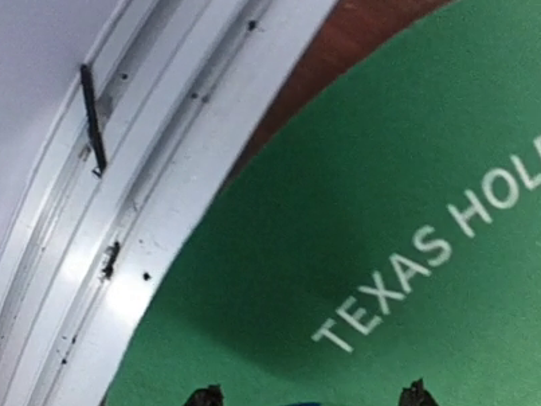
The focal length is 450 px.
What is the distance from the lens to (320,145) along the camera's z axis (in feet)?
0.36

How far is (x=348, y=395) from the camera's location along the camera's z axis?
4.64 inches

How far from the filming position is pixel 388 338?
0.12 m

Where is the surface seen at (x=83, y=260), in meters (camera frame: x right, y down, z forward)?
(-0.061, 0.019, 0.138)

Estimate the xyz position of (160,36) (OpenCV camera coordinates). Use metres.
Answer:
(-0.041, -0.061, 0.156)

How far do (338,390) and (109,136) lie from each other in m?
0.12

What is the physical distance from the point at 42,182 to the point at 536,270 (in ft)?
0.58

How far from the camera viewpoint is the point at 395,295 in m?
0.11

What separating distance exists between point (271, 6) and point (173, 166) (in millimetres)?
54

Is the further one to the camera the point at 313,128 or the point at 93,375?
the point at 93,375

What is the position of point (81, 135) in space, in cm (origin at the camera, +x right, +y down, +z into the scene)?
(-7.3, -2.5, 16.3)

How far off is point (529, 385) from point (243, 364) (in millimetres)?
86

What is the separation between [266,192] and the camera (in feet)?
0.37

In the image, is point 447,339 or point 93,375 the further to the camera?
point 93,375

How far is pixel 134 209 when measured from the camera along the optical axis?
0.13m

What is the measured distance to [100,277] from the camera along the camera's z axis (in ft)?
0.45

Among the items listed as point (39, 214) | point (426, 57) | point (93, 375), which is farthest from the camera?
point (39, 214)

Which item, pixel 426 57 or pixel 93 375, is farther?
pixel 93 375

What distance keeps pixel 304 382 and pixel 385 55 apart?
0.293ft

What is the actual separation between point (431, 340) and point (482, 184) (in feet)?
0.14

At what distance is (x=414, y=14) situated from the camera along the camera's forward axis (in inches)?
4.17

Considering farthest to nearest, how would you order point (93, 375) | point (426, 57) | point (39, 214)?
1. point (39, 214)
2. point (93, 375)
3. point (426, 57)

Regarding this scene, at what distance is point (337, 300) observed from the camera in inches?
4.50
